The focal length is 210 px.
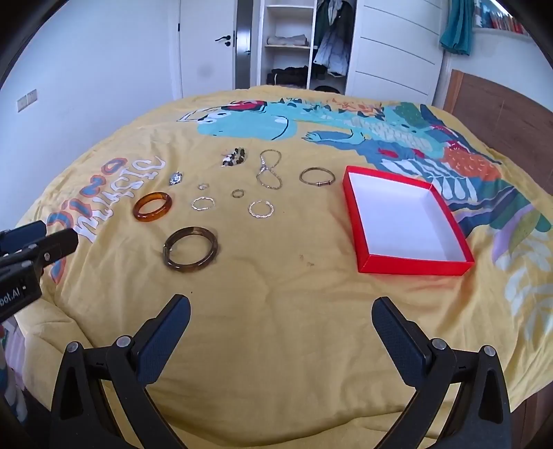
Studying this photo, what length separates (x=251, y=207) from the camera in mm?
335

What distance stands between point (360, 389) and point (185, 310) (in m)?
0.184

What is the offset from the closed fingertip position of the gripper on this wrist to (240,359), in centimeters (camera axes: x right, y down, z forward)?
(-4.1, 8.4, 5.1)

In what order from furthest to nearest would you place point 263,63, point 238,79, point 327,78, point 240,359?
point 238,79 → point 327,78 → point 263,63 → point 240,359

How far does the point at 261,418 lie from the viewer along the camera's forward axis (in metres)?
0.141

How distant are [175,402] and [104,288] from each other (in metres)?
0.174

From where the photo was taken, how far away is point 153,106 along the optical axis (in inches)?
64.14

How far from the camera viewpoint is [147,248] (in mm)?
259

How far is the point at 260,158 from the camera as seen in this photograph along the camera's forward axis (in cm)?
44.4

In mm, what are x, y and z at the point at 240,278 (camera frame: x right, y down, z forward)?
(-48, 50, 244)

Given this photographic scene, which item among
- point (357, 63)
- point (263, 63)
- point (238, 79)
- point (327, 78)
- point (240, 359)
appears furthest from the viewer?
point (238, 79)

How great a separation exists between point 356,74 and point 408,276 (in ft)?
5.161

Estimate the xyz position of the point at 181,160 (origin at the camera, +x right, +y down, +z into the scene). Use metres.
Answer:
(-0.234, -0.175, 0.439)

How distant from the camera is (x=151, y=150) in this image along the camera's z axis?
46.9 cm

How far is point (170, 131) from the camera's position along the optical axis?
56.3 centimetres

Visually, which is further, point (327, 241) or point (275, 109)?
point (275, 109)

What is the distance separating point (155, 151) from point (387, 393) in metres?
0.661

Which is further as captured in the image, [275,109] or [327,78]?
[327,78]

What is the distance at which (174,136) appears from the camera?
1.749ft

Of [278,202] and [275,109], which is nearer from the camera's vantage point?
[278,202]

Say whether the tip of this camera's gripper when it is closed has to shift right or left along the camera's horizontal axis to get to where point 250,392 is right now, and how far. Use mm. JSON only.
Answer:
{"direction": "left", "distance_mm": 30}

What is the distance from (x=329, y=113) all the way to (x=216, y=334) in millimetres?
837

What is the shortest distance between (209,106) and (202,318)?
3.071 ft

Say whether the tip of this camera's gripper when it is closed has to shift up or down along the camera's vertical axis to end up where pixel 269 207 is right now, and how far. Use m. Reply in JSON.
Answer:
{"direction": "up", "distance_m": 0.081}

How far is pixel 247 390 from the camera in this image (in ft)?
0.521

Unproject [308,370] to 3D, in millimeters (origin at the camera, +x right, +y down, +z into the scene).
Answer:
(26, 131, 176)

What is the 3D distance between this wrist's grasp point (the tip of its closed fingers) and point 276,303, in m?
0.104
